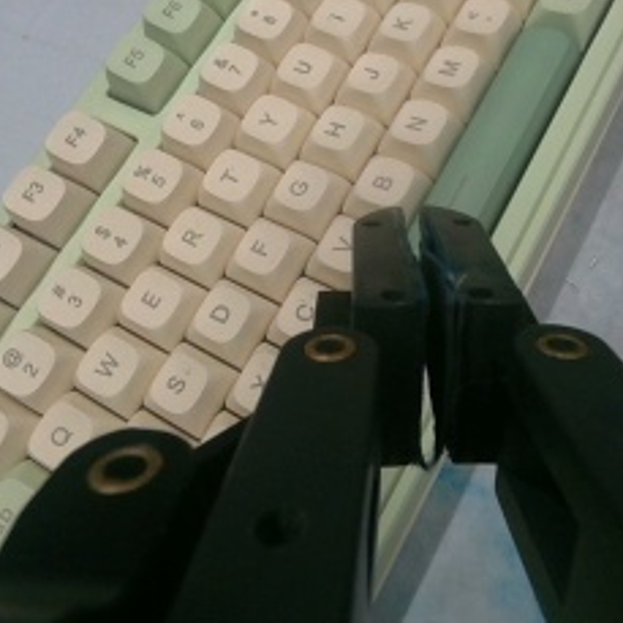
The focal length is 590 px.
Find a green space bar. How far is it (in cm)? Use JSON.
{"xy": [480, 178], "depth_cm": 14.3}
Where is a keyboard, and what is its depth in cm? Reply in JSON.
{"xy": [311, 99], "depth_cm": 16.1}
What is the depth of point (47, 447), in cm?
13.6
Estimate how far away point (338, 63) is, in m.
0.164
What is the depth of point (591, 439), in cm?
6.1
